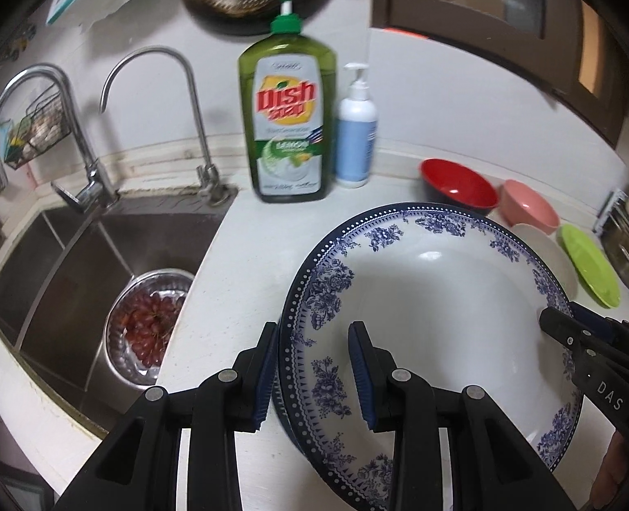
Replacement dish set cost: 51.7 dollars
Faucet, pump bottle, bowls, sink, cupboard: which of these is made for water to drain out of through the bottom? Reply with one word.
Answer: Sink
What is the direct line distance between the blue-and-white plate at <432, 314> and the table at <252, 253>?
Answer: 205 mm
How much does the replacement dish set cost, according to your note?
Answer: 51.7 dollars
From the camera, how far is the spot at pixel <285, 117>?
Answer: 246 mm
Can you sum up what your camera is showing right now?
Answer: Black gripper jaws are in front of a large patterned plate on a white kitchen counter, with a sink, bottles and several small bowls around it.
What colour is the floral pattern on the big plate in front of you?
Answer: The floral pattern is blue.
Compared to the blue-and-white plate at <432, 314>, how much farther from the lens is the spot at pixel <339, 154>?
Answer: 197 mm
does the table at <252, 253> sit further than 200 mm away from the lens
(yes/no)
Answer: yes
